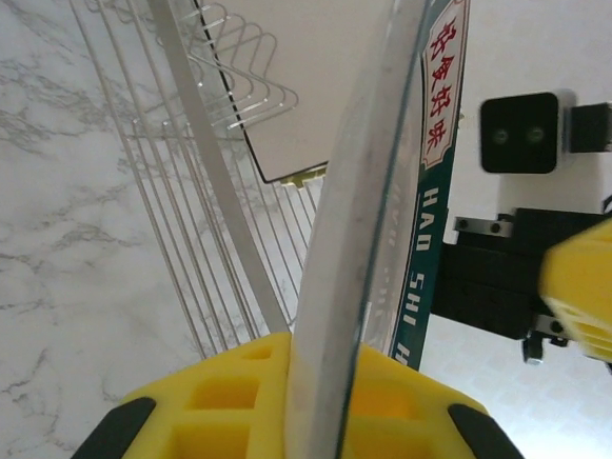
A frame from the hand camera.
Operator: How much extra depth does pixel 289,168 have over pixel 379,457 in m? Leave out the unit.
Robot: 0.368
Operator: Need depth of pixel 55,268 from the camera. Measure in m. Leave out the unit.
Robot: 0.243
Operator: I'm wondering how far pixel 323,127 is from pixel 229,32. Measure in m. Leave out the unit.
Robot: 0.136
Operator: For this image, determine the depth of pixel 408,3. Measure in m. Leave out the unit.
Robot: 0.061
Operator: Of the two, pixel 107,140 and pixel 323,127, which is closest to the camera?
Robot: pixel 107,140
